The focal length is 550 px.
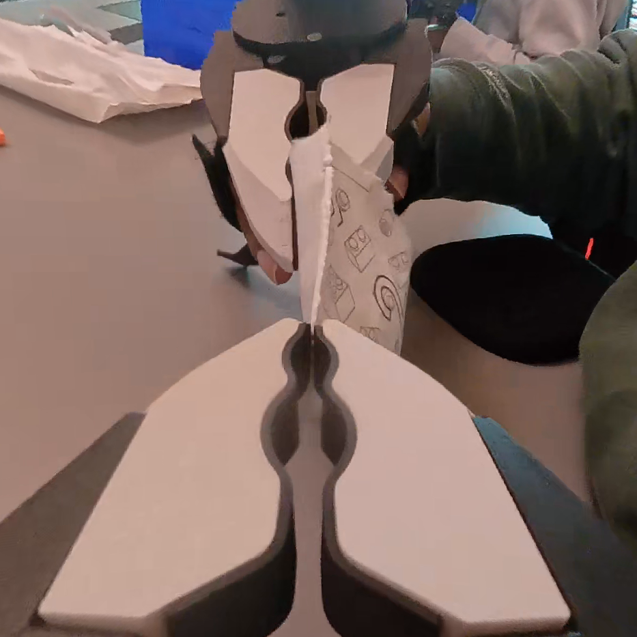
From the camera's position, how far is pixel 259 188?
0.189m

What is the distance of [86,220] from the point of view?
37.5 cm

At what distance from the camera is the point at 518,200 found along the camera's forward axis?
1.260 ft

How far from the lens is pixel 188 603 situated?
0.202ft

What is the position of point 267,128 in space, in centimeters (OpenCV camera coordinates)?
(-1.9, -6.6, 20.4)

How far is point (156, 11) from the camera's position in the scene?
0.681 metres

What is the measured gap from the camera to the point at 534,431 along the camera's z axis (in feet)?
0.989

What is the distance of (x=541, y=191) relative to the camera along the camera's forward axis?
38.0cm

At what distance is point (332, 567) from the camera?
0.068 meters

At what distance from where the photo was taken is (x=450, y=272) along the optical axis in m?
0.393
